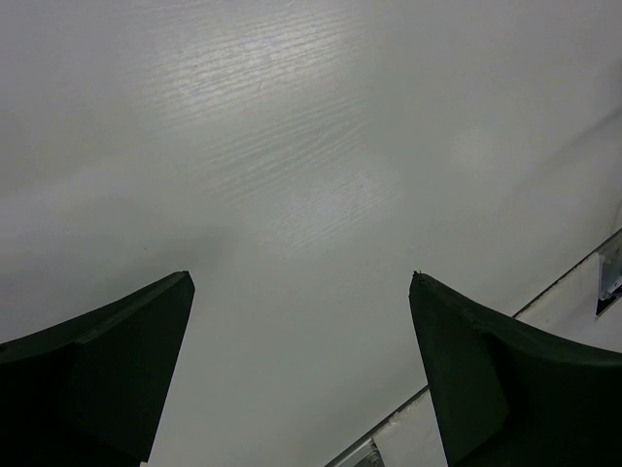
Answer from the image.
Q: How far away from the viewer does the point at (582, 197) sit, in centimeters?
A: 47.9 centimeters or so.
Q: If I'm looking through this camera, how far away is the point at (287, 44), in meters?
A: Maybe 0.248 meters.
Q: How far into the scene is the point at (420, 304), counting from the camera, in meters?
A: That's 0.134 meters.
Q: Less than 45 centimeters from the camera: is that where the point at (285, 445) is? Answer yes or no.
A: yes
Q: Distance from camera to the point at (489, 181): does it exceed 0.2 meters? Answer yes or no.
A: yes
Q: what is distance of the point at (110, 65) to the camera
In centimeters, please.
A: About 20.4 centimeters.
